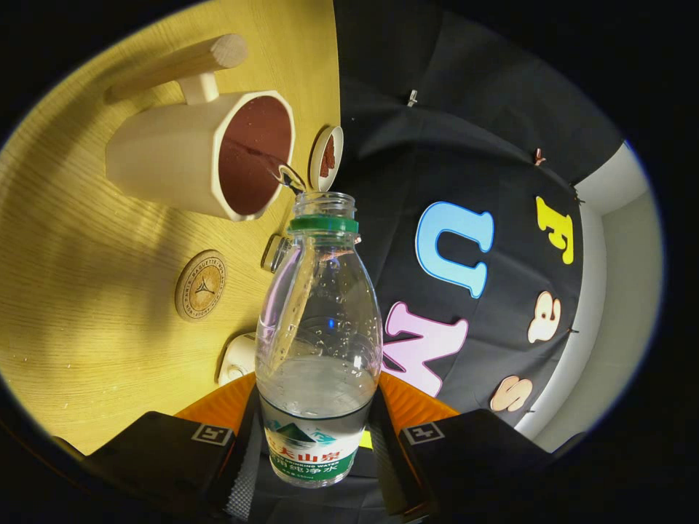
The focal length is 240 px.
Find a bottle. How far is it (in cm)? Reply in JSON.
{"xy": [317, 327], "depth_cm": 9.3}
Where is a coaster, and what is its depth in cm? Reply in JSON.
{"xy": [200, 284], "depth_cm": 26.8}
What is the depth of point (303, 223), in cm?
10.0
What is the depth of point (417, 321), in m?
0.657
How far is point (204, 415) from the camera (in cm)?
7.8
